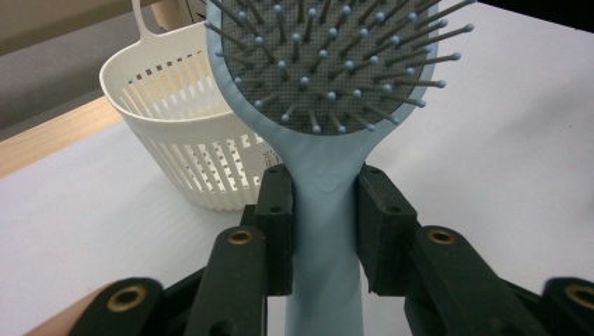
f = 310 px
<question>Which has more distance from the camera: the spot at x=222, y=65 or the spot at x=454, y=172?</question>
<answer>The spot at x=454, y=172</answer>
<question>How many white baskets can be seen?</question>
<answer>One</answer>
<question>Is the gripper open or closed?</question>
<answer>Closed on an object</answer>
<question>Looking at this photo, is the light blue hairbrush at x=329, y=210 farther from the camera than the spot at x=479, y=167? Write 1 for yes and 0 for no.</question>
<answer>0</answer>
<question>Depth estimate for the spot at x=384, y=83, please. Answer in inches.</question>
<answer>3.4 in</answer>
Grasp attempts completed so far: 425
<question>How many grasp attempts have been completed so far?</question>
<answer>So far, 425 grasp attempts have been completed.</answer>
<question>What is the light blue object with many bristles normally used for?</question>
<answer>It is normally used for brushing and detangling hair.</answer>
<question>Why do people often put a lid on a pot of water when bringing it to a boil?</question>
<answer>A lid traps heat, so the water boils faster.</answer>
